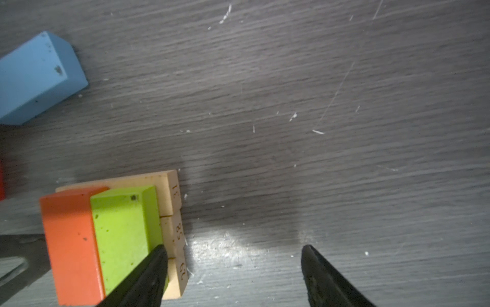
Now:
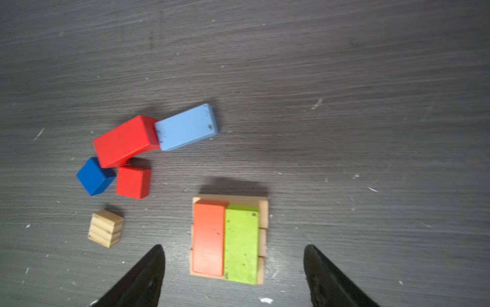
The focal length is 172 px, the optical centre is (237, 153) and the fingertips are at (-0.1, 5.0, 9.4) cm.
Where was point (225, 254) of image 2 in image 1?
[103, 269]
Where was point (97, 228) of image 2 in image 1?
out of view
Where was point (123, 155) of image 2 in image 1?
out of view
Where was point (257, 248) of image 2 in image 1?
[150, 248]
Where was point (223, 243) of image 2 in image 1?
[97, 253]
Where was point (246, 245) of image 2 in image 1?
[131, 248]
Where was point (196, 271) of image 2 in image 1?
[65, 303]
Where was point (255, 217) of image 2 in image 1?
[136, 202]
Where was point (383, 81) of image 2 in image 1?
out of view
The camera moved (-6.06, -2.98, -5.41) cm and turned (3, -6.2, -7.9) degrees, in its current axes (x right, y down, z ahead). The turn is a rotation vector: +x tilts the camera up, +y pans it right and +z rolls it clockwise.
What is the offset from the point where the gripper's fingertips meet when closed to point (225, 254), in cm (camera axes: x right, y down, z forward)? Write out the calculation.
In image 1: (103, 269)
Lens distortion: small
Corrected for the turn = (103, 269) rotated by (-3, 6.2, 7.9) degrees = (113, 255)
Parallax in x = 113 − 225 = -112 px
Pixels from centre = 113 − 237 = -124 px
Depth = (focal length × move right − pixels from centre × move ahead) ÷ parallax = (172 × (-6.06) − (-124) × (-5.41)) ÷ (-112) = (-1042.32 − 670.84) ÷ (-112) = -1713.16 ÷ (-112) = 15.3 cm
Right of the camera ≈ -1.0 cm
Down from the camera ≈ 8.4 cm
Offset = (right, down, depth) − fingertips = (-1.0, 8.4, 15.3) − (-0.1, 5.0, 9.4) = (-0.9, 3.4, 5.9) cm
Between the fingers? no
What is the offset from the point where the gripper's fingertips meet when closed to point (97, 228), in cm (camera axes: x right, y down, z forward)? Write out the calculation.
In image 1: out of view, so can't triangulate
Depth ≈ 19.8 cm
Right of the camera ≈ -16.1 cm
Down from the camera ≈ 8.1 cm
Offset = (right, down, depth) − fingertips = (-16.1, 8.1, 19.8) − (-0.1, 5.0, 9.4) = (-16.0, 3.1, 10.4) cm
Between the fingers? no
